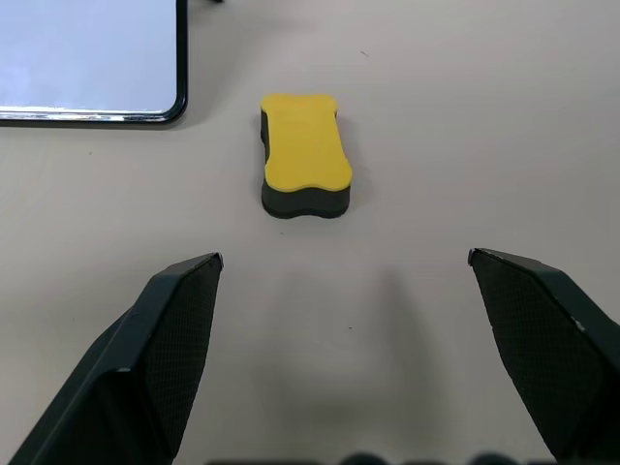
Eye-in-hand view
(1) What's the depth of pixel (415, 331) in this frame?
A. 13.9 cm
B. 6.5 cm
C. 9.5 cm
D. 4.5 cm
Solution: A.
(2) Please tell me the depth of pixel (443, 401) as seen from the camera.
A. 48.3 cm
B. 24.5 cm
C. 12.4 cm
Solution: C.
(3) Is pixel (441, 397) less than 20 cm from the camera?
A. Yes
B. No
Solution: A.
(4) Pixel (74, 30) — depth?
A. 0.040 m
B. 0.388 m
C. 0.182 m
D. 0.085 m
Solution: C.
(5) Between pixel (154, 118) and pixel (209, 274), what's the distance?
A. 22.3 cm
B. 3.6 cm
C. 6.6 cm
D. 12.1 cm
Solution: D.
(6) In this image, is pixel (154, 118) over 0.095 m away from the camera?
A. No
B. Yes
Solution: B.
